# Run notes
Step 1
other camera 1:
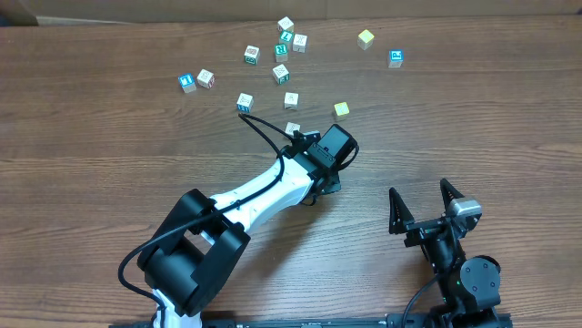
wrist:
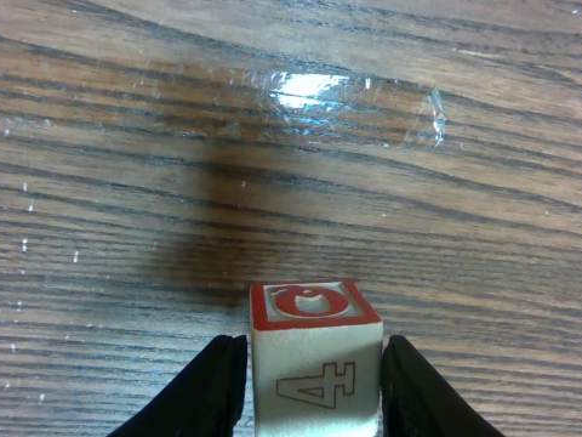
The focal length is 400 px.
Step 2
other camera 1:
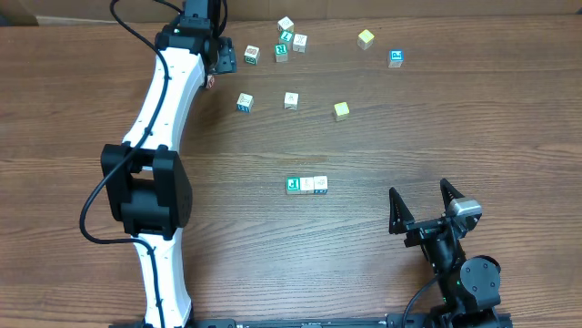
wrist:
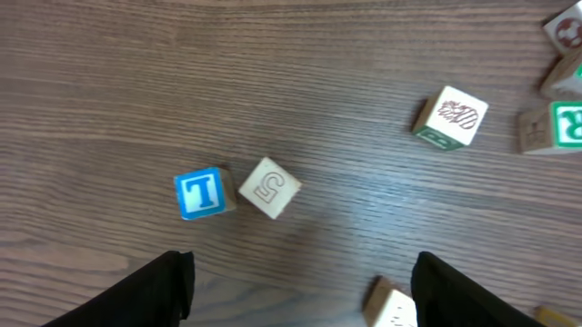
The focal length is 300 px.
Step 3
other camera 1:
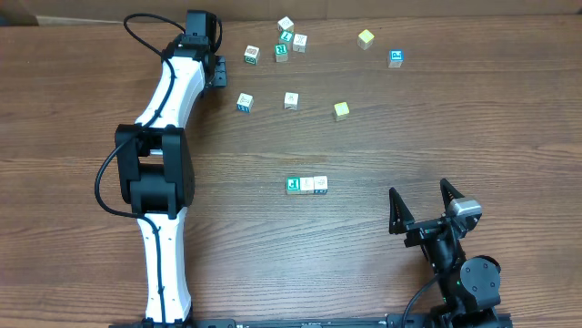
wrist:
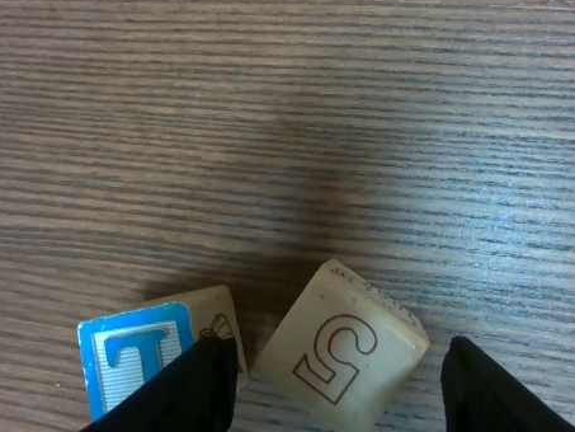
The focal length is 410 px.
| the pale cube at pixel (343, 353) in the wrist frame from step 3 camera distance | 0.091 meters |
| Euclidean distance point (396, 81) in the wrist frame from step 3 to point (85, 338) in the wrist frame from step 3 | 0.109 meters |
